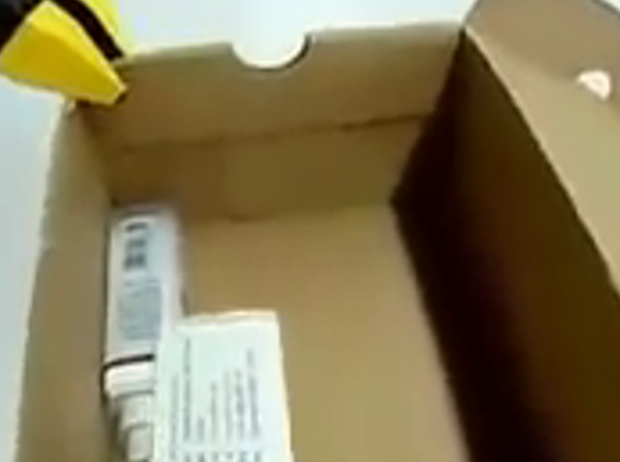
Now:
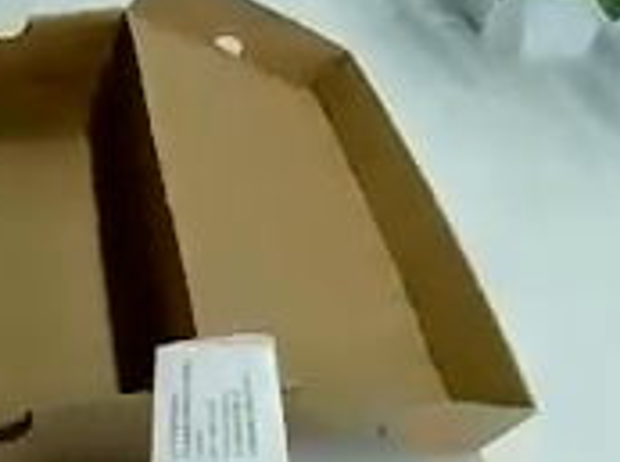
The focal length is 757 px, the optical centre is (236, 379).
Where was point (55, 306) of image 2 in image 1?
out of view
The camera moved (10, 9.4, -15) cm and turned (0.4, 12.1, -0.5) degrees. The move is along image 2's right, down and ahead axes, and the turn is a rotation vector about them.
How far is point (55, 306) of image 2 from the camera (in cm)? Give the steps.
Same point in image 1: out of view, so can't triangulate
Estimated depth ~ 39.3 cm
